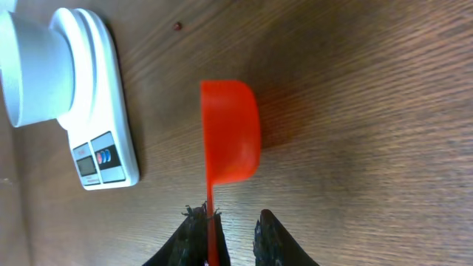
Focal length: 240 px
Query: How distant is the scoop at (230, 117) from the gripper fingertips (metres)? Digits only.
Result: 0.048
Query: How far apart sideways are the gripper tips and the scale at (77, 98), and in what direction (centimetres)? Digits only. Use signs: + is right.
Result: -17.4
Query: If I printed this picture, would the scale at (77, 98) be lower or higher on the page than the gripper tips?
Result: higher
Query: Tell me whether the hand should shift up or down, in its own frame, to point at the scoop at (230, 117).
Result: up
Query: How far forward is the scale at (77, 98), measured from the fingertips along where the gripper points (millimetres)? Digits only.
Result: 181
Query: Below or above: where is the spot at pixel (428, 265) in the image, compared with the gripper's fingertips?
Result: below
